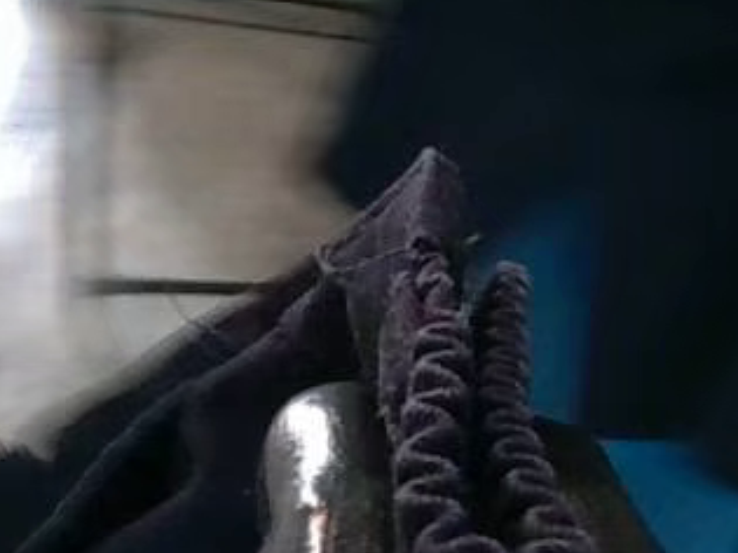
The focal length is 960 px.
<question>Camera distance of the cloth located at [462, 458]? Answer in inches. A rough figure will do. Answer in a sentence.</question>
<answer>It's roughly 3 inches from the lens.</answer>
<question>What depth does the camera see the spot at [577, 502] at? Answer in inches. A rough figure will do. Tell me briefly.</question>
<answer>3 inches from the camera.</answer>
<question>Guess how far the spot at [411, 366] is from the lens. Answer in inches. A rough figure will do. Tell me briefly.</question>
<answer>About 3 inches.</answer>
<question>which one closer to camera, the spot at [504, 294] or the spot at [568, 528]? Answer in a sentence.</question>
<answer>The spot at [568, 528] is closer.</answer>
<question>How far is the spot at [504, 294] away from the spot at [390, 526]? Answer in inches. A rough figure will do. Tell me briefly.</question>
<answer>roughly 1 inch</answer>
